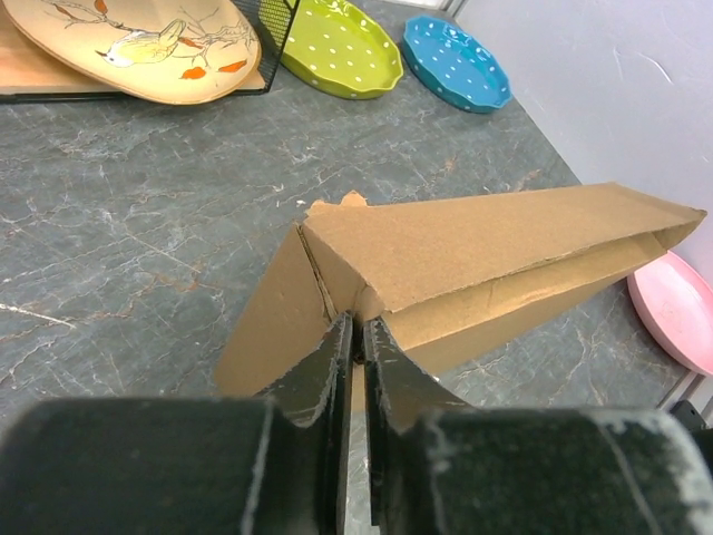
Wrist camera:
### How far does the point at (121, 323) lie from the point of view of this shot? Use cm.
28.9 cm.

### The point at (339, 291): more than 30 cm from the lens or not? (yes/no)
No.

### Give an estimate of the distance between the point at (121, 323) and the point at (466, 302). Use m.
0.229 m.

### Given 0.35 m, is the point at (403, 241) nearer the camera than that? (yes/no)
Yes.

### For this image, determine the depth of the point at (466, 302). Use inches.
7.6 in.

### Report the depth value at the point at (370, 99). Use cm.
54.5 cm.

